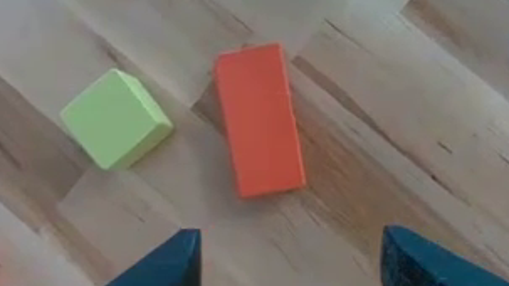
Euclidean the light green block at column 113, row 118–the orange block at column 252, row 69:
6.0 centimetres
width (the orange block at column 252, row 69):
2.9 centimetres
distance camera to the light green block at column 113, row 118:
21.5 centimetres
